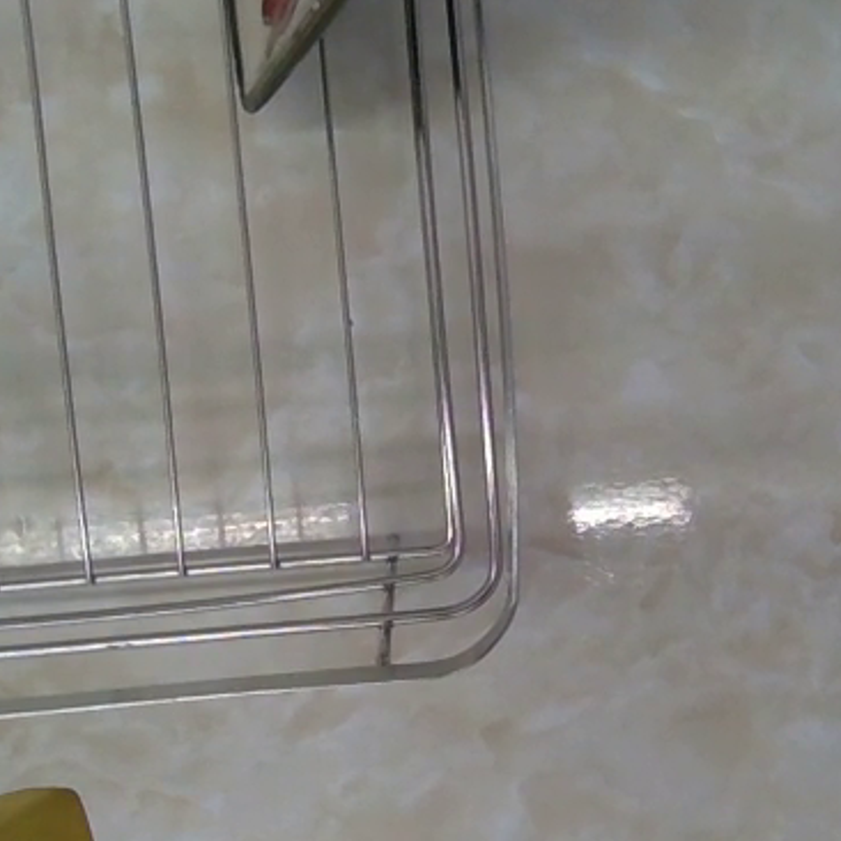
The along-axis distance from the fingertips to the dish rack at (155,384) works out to 228 millimetres.
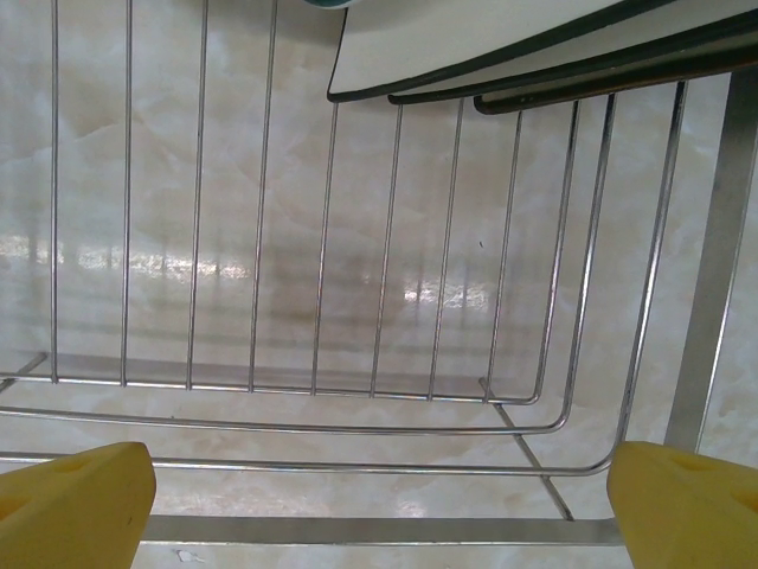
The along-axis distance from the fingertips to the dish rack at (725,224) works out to 80 millimetres.
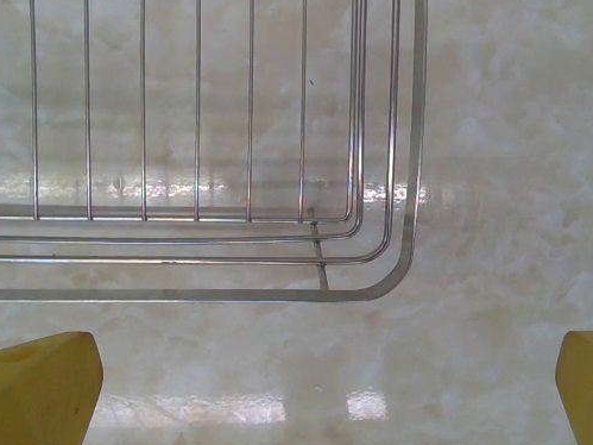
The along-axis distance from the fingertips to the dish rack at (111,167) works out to 192 millimetres.
